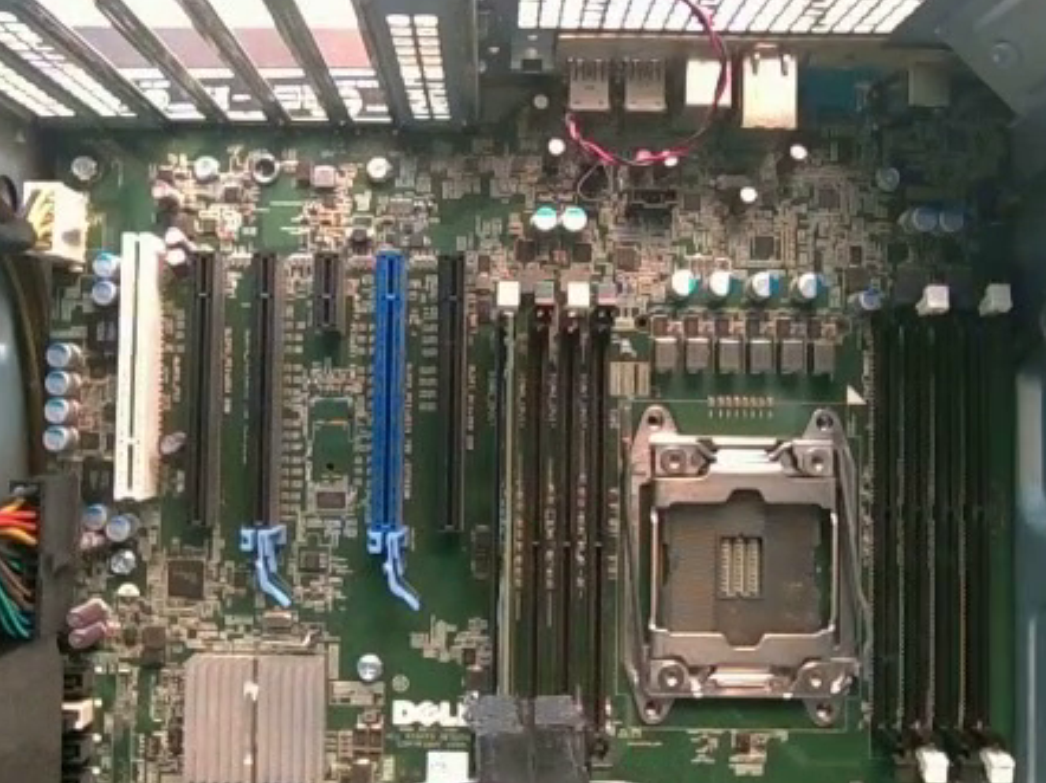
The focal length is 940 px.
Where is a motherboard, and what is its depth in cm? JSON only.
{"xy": [462, 431], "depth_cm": 30.8}
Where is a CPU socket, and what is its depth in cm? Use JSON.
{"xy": [741, 568], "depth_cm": 30.8}
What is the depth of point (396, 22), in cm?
22.6
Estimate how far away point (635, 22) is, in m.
0.276
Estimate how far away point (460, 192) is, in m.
0.317
